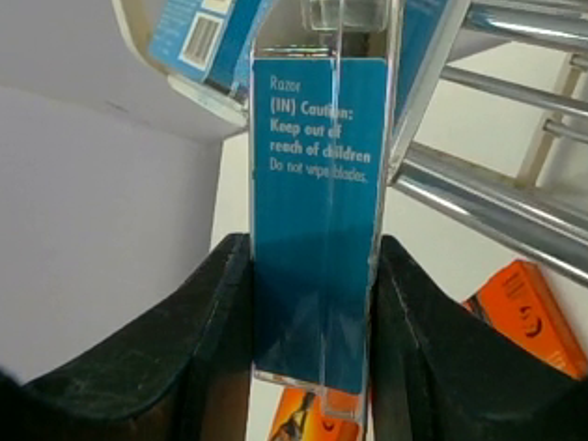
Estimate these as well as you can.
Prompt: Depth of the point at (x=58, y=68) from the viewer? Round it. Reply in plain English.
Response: The point at (x=58, y=68) appears at a camera distance of 88 cm.

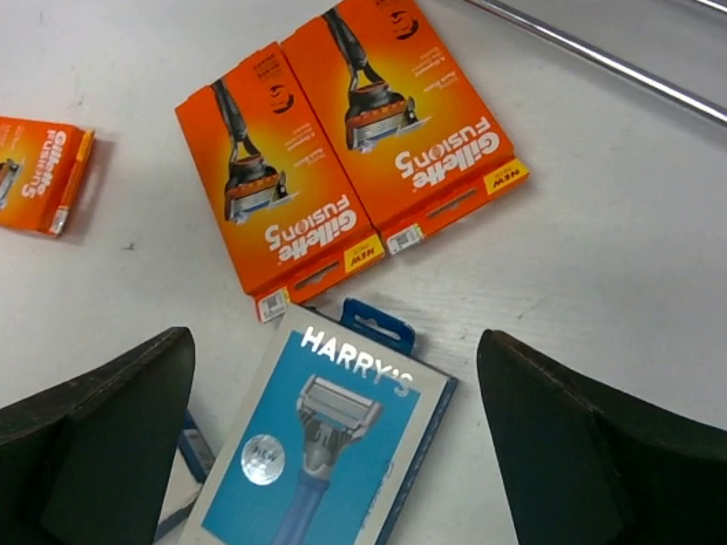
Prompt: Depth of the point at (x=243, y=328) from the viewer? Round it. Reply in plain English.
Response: The point at (x=243, y=328) appears at a camera distance of 39 cm.

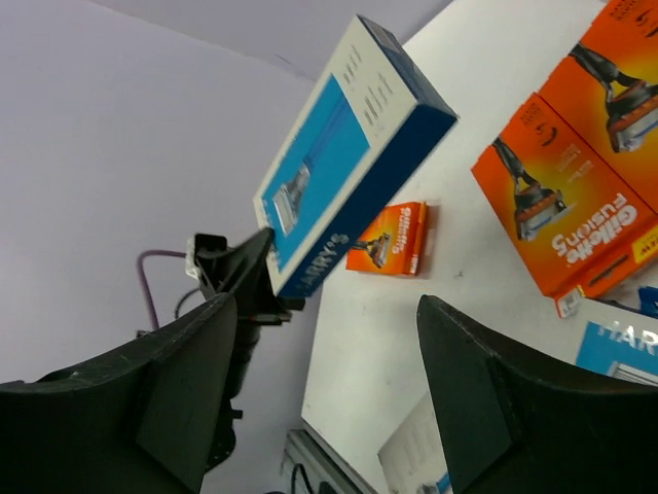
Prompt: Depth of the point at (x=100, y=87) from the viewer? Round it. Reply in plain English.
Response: The point at (x=100, y=87) appears at a camera distance of 73 cm.

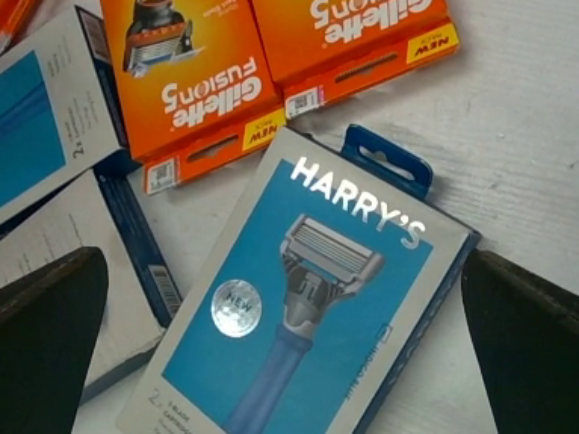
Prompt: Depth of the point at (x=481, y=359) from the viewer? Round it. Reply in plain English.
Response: The point at (x=481, y=359) appears at a camera distance of 14 cm.

